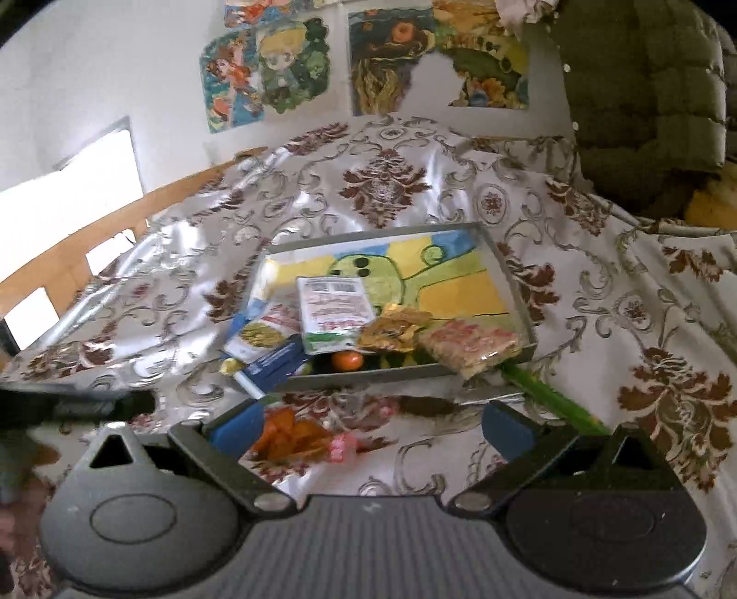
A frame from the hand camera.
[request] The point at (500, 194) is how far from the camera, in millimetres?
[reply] The point at (500, 194) sits about 538 mm away.
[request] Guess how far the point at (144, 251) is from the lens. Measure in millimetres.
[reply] I'd say 545 mm.
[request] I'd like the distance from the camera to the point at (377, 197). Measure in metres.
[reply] 0.586 m from the camera.
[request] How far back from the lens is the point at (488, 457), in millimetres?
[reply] Approximately 273 mm.
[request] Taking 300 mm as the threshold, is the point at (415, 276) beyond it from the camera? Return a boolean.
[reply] true
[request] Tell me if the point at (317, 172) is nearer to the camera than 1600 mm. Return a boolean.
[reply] true
